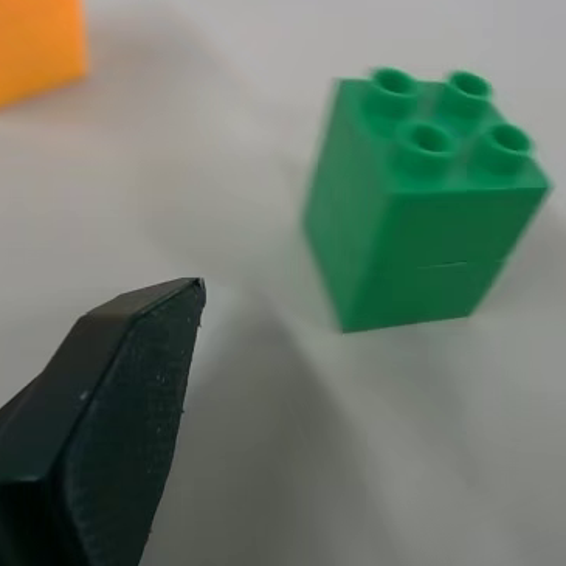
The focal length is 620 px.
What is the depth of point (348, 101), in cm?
11.8
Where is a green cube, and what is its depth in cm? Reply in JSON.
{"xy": [421, 220], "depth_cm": 11.0}
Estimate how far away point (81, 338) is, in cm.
7.0
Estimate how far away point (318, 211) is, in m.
0.135
